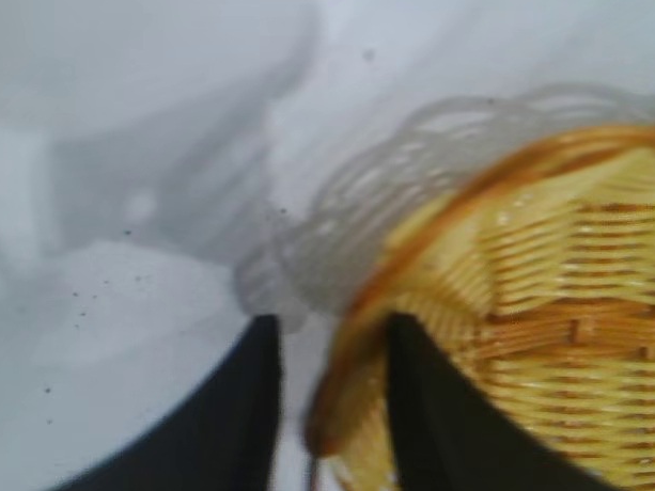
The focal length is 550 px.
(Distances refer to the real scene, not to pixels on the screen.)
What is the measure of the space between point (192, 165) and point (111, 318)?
1.97 inches

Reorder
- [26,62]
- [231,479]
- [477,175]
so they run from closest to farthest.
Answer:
[231,479] < [26,62] < [477,175]

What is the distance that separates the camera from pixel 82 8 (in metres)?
0.131

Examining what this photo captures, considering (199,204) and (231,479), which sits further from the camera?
(199,204)

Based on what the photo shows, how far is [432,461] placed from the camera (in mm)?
79

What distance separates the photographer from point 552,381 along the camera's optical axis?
15.1cm

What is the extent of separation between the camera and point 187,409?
0.276 feet

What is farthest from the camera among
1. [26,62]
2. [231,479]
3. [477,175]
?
[477,175]

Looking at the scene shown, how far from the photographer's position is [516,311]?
146mm

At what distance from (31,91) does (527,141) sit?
128 mm

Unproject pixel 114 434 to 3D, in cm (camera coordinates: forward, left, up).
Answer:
(17.0, 6.4, -5.7)

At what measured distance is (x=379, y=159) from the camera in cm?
15.1

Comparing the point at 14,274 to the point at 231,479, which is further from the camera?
the point at 14,274

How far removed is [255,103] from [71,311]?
77mm

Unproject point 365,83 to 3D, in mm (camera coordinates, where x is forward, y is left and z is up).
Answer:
(144, -10, 42)

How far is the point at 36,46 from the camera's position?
0.434 ft

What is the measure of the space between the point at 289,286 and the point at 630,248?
92 millimetres

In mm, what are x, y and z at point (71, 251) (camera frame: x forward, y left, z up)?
(150, 69, -2)

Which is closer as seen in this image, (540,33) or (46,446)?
(540,33)

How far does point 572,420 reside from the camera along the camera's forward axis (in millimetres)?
155

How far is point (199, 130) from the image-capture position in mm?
143

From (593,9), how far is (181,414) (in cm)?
14.0

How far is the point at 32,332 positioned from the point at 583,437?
157mm
